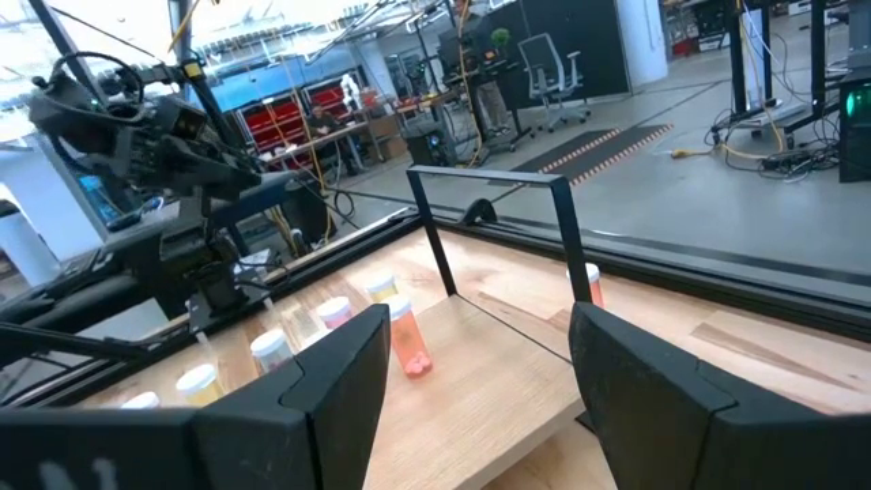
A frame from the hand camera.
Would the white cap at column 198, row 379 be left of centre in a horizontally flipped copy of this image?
No.
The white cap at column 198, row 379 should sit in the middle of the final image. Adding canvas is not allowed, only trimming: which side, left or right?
Right.
